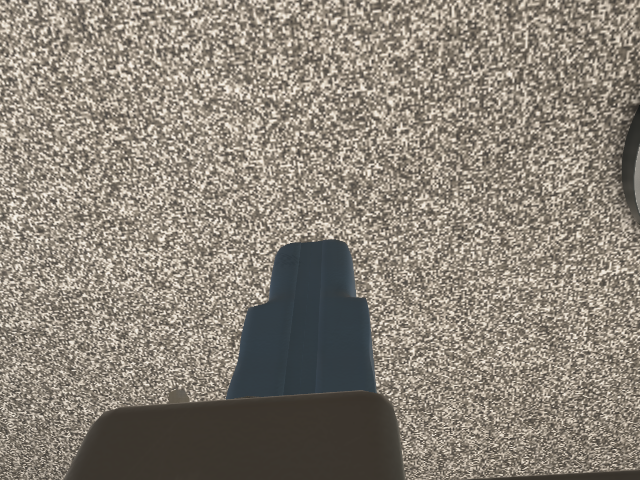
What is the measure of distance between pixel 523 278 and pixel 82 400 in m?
1.03

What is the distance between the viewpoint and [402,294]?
1.12 m

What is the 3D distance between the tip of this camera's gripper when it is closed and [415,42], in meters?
0.81

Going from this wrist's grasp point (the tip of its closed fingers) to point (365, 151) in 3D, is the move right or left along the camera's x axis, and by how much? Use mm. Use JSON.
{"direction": "right", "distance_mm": 82}

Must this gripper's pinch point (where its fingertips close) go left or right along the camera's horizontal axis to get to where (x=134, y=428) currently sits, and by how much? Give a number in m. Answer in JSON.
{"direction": "left", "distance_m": 0.018}

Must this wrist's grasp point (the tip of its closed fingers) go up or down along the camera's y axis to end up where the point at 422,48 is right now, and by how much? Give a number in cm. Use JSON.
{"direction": "up", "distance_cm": 32.3}

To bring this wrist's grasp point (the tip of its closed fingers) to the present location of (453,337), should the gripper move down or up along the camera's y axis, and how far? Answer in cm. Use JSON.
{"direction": "down", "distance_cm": 19.6}

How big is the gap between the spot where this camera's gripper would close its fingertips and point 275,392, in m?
0.06

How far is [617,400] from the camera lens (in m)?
1.24

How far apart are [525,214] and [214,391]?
0.78m

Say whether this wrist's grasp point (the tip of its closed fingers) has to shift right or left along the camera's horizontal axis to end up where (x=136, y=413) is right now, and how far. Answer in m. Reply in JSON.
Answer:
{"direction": "left", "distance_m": 0.018}

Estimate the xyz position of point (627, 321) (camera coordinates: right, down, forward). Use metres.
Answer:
(0.638, 0.169, 1.136)

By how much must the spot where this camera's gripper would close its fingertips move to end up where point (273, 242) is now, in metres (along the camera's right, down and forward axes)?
(-0.090, -0.007, 0.911)

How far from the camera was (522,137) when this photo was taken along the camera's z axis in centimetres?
95.6

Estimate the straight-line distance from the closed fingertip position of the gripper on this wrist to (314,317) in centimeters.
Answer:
3.8

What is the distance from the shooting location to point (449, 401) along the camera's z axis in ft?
4.12

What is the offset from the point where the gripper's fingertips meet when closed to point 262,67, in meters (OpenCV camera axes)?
(-0.095, -0.299, 0.752)

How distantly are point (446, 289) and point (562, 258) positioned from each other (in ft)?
0.76

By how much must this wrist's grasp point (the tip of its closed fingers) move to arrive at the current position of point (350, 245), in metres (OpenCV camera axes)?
(0.060, -0.002, 0.910)

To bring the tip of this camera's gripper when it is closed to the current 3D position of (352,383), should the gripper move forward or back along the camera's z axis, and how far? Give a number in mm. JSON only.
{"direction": "back", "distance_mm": 58}
